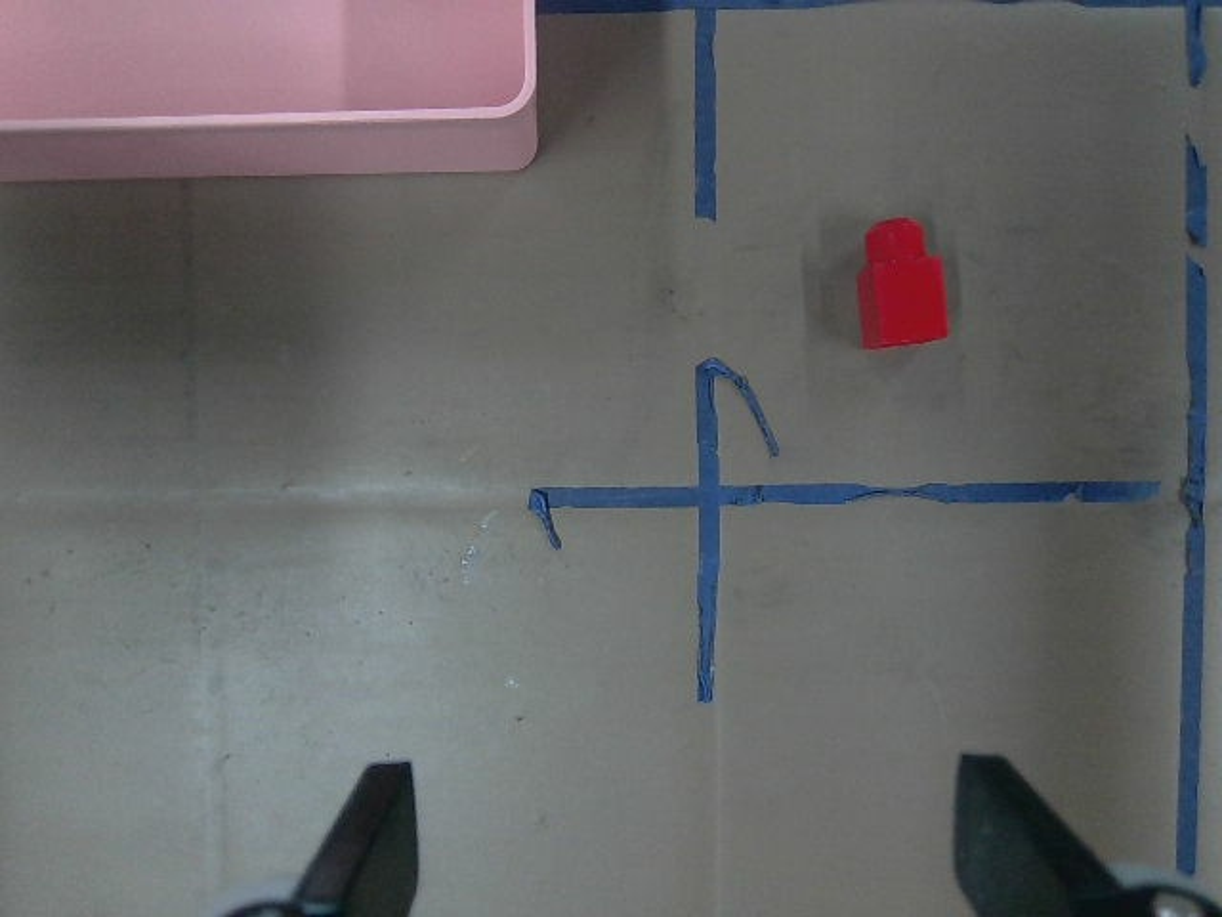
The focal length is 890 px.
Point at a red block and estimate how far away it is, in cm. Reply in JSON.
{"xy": [902, 285], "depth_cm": 40.1}
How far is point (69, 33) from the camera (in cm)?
42.7
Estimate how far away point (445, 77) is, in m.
0.43
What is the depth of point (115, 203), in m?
0.43
